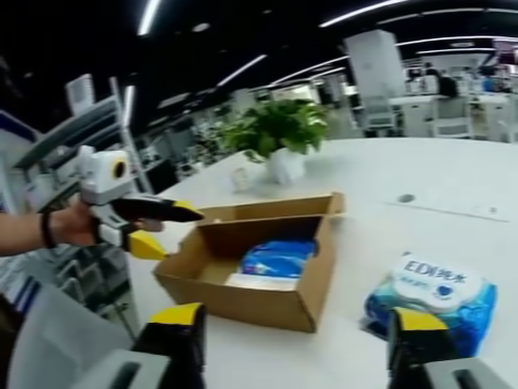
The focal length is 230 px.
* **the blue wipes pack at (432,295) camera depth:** 6.0 inches.
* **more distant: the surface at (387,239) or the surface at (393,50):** The surface at (393,50).
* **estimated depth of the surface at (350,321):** 9.3 inches.
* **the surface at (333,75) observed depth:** 204.1 inches.
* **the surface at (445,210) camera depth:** 13.3 inches.
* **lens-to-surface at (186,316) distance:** 3.5 inches.
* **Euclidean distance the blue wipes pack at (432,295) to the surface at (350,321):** 4.7 inches.
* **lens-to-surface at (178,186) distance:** 61.9 inches.
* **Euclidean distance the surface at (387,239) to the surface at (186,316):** 14.4 inches.
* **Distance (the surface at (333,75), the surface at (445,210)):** 236.5 inches.
